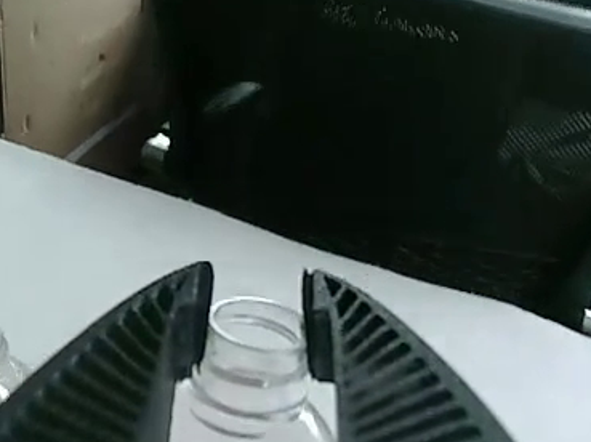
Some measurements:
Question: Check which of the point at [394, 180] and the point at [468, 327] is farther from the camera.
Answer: point at [394, 180]

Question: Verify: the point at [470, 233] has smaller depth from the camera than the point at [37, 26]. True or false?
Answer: true

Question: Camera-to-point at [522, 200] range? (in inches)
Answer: 25.3

